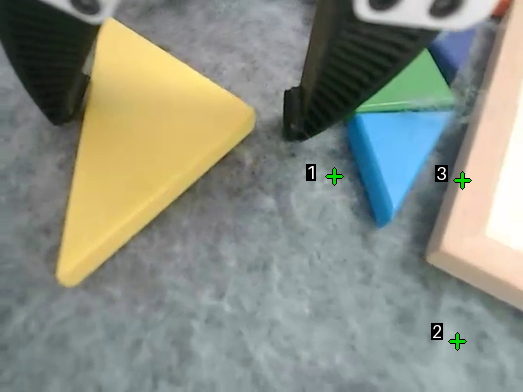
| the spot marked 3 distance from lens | 10 cm |
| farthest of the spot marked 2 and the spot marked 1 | the spot marked 1 |
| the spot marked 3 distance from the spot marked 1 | 3 cm |
